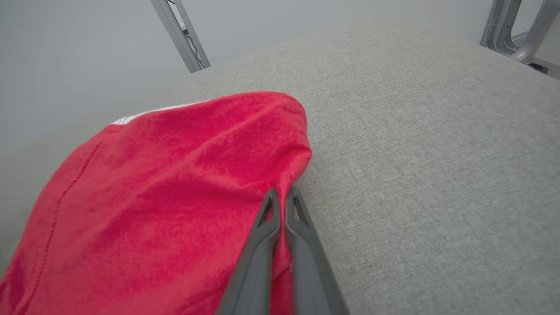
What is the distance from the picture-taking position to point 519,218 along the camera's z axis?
0.359 ft

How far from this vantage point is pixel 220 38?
61.3 cm

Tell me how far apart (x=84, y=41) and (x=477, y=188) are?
833mm

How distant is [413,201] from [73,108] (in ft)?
2.967

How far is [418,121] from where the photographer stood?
0.171 m

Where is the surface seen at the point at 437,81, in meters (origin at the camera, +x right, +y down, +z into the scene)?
(0.150, -0.088, 0.200)

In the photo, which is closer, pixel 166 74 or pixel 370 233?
pixel 370 233

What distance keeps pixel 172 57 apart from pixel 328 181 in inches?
26.39

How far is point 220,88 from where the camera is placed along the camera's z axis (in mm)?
284

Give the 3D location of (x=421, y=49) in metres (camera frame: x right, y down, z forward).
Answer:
(0.168, -0.148, 0.249)

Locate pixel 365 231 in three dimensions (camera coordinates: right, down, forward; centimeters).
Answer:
(5.0, 3.3, 12.6)

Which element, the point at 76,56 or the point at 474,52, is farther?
the point at 76,56

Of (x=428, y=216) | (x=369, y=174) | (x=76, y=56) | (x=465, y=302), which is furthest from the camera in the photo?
(x=76, y=56)

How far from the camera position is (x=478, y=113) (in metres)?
0.164

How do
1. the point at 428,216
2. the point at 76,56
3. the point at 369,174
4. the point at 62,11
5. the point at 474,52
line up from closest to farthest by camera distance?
the point at 428,216 < the point at 369,174 < the point at 474,52 < the point at 62,11 < the point at 76,56

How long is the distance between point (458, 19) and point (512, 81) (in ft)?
2.531

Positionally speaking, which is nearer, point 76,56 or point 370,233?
point 370,233

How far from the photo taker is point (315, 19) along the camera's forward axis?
0.622 meters

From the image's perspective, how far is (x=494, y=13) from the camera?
2.229 feet

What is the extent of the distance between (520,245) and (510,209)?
21mm

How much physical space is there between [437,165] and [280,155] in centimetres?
10.9

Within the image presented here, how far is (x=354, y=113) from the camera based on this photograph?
7.54 inches

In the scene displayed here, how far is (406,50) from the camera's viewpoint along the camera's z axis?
25.4cm
